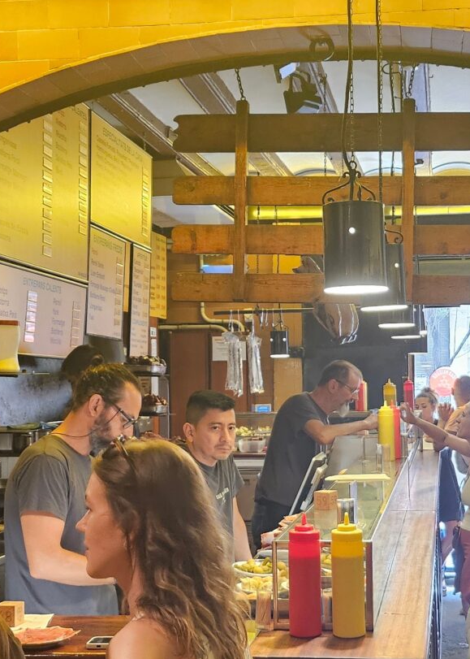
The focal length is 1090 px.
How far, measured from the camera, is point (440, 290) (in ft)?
21.4

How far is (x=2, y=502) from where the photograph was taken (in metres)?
5.82

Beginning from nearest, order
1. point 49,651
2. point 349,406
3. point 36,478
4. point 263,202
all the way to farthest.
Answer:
point 49,651, point 36,478, point 263,202, point 349,406

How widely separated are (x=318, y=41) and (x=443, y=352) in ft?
29.6

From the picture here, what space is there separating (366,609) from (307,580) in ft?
0.52

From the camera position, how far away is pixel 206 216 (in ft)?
39.1

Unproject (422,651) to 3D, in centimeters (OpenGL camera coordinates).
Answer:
(43, -73, -244)

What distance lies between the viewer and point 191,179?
20.9 ft

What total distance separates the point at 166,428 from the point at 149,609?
8.99 metres

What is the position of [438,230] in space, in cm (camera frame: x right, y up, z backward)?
(120, 58, -635)

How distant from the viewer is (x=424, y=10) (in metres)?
4.52

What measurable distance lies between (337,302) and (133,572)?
433 centimetres

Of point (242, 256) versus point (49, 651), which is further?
point (242, 256)

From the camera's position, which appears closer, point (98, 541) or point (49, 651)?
point (98, 541)

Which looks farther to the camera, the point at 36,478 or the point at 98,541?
the point at 36,478

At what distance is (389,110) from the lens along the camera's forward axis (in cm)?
774

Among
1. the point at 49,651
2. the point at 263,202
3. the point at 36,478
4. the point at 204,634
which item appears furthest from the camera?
the point at 263,202

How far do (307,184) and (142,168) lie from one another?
2481 millimetres

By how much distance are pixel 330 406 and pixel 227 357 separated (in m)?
1.08

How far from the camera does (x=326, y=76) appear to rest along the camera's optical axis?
6.81 m

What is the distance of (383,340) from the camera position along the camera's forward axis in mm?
11586

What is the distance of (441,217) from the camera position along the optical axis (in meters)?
11.6

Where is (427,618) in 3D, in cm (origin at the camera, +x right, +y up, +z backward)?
(52, -78, -289)
